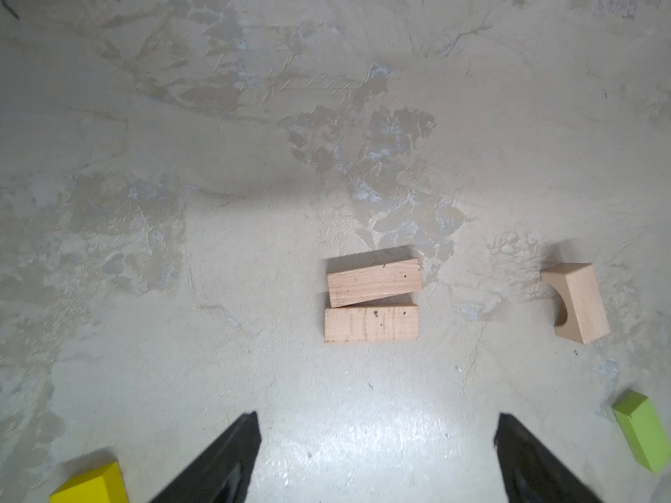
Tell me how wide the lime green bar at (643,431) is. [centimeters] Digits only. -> 3.4
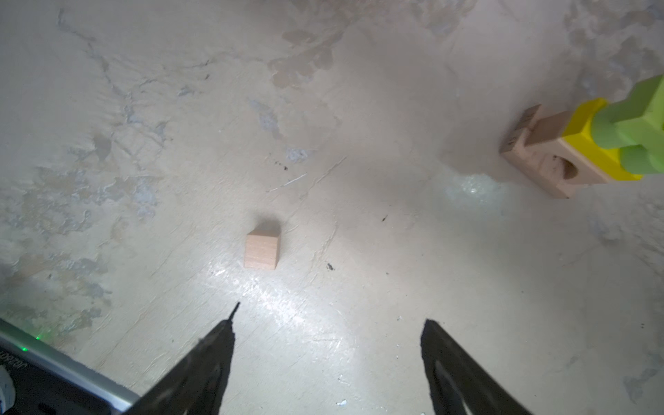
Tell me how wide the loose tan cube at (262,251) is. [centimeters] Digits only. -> 2.6
